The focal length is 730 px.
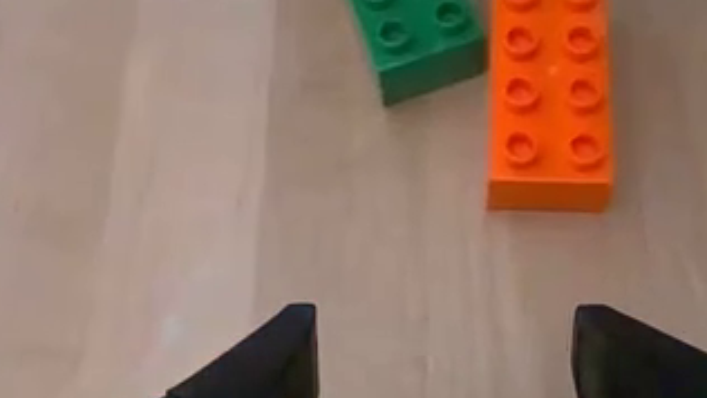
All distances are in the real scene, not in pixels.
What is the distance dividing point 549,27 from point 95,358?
15.2 centimetres

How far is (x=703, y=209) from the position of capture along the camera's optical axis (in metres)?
0.191

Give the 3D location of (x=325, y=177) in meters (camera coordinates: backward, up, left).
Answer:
(-0.209, 0.006, 0.008)

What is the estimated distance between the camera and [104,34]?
9.41 inches

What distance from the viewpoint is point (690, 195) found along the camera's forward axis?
19.3 centimetres

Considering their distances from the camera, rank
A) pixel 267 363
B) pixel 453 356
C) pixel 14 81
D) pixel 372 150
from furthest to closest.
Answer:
pixel 14 81 → pixel 372 150 → pixel 453 356 → pixel 267 363

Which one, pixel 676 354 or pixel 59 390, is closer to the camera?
pixel 676 354

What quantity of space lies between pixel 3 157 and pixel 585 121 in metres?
0.172

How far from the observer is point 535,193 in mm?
187

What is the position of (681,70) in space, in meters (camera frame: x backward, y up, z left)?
(-0.208, 0.037, -0.095)

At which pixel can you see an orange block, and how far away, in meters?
[553,88], 0.190 meters

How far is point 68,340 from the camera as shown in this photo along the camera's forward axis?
0.655 ft

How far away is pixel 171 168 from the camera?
0.711ft

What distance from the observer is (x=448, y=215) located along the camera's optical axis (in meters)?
0.200

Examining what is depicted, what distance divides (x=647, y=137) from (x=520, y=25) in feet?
0.159

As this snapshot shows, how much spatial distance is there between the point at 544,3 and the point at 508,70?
24 millimetres

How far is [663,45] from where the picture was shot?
0.695 ft

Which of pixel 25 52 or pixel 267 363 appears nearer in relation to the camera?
pixel 267 363
